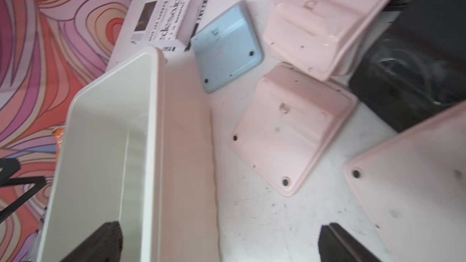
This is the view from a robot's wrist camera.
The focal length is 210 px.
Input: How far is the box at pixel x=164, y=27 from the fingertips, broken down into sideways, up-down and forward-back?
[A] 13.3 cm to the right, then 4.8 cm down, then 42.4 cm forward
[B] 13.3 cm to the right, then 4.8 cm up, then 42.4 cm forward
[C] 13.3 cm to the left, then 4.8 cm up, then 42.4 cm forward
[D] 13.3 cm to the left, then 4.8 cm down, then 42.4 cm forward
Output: [C] 13.3 cm to the left, then 4.8 cm up, then 42.4 cm forward
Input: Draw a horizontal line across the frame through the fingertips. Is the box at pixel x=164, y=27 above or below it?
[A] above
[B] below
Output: [A] above
